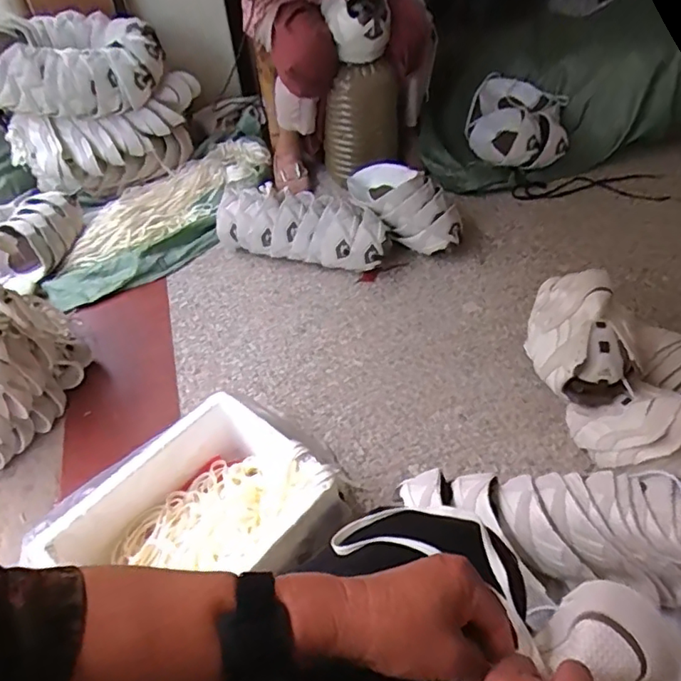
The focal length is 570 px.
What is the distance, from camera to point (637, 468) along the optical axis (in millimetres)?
830

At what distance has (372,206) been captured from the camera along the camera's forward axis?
1.26 metres

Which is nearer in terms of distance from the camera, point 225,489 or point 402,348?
point 225,489

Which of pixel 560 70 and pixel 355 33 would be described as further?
pixel 560 70

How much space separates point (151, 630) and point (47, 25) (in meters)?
1.66

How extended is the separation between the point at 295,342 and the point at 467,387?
0.36 m

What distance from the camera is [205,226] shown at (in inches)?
55.63

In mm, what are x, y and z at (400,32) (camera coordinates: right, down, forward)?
(130, -663, 1220)

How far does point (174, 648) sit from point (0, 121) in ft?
5.69

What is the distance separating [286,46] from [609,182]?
0.87m

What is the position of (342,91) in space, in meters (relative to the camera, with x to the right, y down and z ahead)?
(0.006, -0.576, 1.311)

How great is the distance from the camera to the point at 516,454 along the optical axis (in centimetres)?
95.9

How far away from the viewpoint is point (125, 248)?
142.0 cm

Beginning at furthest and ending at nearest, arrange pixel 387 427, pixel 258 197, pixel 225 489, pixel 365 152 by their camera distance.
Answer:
pixel 365 152, pixel 258 197, pixel 387 427, pixel 225 489

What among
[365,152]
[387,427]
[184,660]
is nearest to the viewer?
[184,660]

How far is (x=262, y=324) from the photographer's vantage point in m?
1.21

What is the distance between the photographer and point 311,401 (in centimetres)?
106.7

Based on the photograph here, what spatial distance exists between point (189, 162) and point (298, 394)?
827 mm

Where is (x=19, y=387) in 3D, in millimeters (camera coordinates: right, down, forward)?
(-563, 82, 993)

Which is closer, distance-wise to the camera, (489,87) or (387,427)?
(387,427)

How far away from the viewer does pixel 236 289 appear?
1302 mm

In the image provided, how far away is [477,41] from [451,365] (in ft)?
3.34

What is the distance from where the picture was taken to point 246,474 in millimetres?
885
